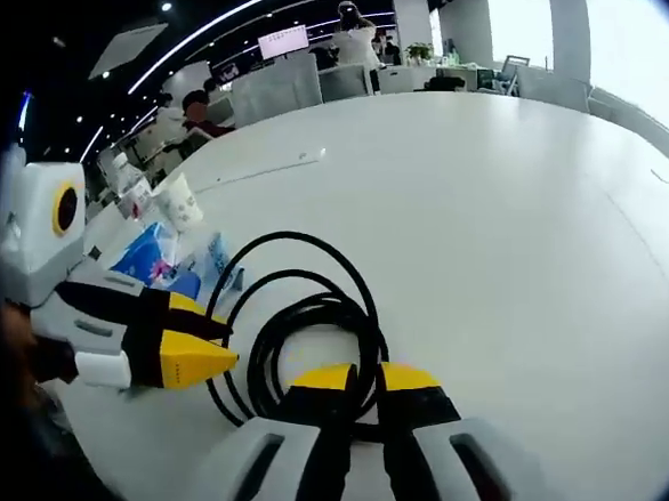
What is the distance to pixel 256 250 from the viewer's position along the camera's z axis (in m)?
0.266

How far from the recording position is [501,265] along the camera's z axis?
0.177 m

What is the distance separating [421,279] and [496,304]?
2.62 inches

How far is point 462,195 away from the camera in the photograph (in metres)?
0.254

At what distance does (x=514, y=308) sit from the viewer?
0.484 ft

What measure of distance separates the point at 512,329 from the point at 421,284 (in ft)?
0.274

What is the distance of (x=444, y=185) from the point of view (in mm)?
276

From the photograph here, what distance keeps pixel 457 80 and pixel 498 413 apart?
2826mm

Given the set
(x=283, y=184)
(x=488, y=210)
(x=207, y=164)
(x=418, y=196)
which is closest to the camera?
(x=488, y=210)

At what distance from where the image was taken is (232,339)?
0.189 metres

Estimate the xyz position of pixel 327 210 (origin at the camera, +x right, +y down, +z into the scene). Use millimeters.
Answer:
(-9, -48, 288)

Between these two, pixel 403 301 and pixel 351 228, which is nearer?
pixel 403 301

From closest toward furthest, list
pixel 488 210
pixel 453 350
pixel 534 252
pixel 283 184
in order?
pixel 453 350
pixel 534 252
pixel 488 210
pixel 283 184

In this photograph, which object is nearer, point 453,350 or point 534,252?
point 453,350

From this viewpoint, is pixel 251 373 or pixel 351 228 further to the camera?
pixel 351 228

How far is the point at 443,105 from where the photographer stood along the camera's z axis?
57.7 cm

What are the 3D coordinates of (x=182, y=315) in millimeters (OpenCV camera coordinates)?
(-103, 42, 134)

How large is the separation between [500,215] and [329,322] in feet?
0.697

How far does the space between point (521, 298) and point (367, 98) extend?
2.962 ft

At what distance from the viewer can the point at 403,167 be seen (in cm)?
32.5

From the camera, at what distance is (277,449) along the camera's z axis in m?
0.053

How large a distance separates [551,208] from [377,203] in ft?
0.752

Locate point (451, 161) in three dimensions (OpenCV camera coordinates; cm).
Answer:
(17.2, -13.6, 31.5)
